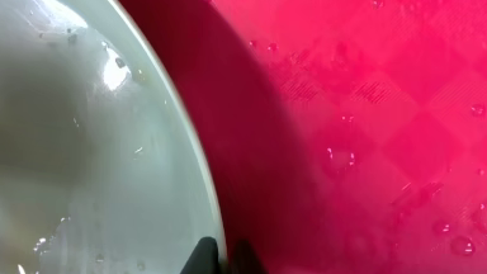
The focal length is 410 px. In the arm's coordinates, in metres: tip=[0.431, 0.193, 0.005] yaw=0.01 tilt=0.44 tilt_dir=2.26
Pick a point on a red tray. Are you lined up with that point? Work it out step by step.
Red tray: at (331, 0)
Going straight down, the gripper lands at: (235, 238)
Error right in the picture ≈ 0.022 m
Error up in the picture ≈ 0.058 m
Picture right, in the arm's axes = (cos(yaw), sin(yaw)) = (cos(0.01), sin(0.01)) = (1.000, 0.010)
Picture up, in the arm's axes = (-sin(yaw), cos(yaw)) = (-0.010, 1.000)
Move = error right * picture right + error up * picture up = 0.022 * (1.000, 0.010) + 0.058 * (-0.010, 1.000) = (0.021, 0.058) m
Goal = tip + move = (0.431, 0.193) + (0.021, 0.058) = (0.452, 0.251) m
Distance to move = sqrt(0.021^2 + 0.058^2) = 0.062 m
Lined up (within 0.02 m)? 0.062 >= 0.02, so no
